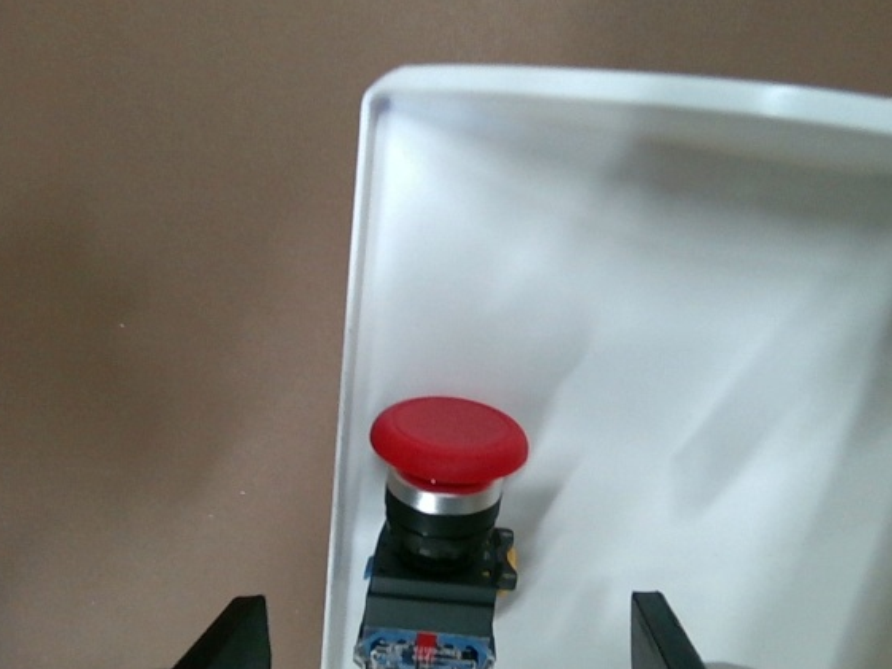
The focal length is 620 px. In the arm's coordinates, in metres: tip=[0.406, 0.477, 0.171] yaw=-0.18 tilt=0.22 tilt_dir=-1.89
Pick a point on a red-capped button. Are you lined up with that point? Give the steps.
Red-capped button: at (446, 442)
Spot straight below the gripper: (461, 505)
Error right in the image ≈ -0.005 m
Error up in the image ≈ 0.021 m
Image right, in the arm's axes = (cos(yaw), sin(yaw)) = (cos(-0.18), sin(-0.18)) = (0.984, -0.179)
Image up, in the arm's axes = (-sin(yaw), cos(yaw)) = (0.179, 0.984)
Move = error right · image right + error up · image up = -0.005 · (0.984, -0.179) + 0.021 · (0.179, 0.984) = (-0.001, 0.022) m
New position = tip + move = (0.406, 0.477) + (-0.001, 0.022) = (0.405, 0.499) m
Length of the move = √((-0.001)² + 0.022²) = 0.022 m
Lined up (within 0.02 m)? 0.022 ≥ 0.02, so no
